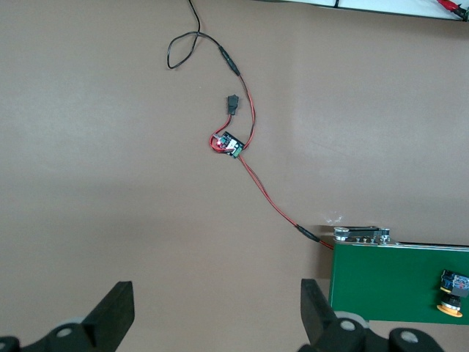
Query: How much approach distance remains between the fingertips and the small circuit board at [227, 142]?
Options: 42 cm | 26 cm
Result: 42 cm
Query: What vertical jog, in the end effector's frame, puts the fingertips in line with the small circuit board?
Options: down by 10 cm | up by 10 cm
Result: up by 10 cm
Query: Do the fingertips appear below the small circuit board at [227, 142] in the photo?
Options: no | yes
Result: yes
